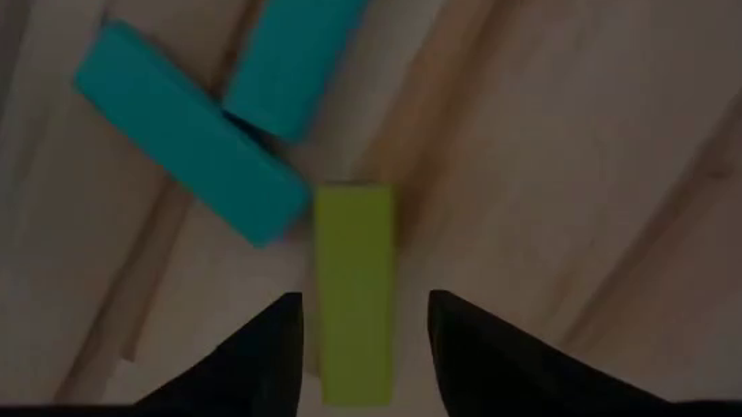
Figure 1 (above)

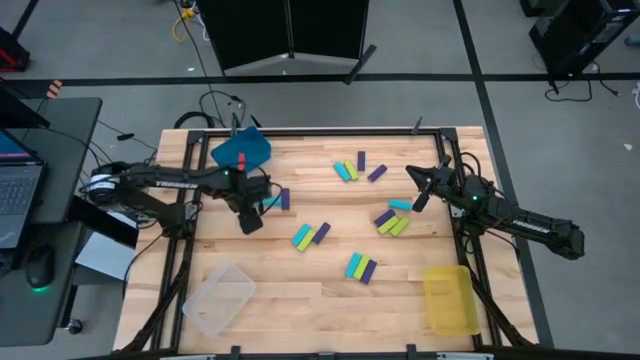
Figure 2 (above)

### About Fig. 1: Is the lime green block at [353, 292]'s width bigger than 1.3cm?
yes

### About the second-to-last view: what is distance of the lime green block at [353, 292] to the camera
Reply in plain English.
13.6cm from the camera.

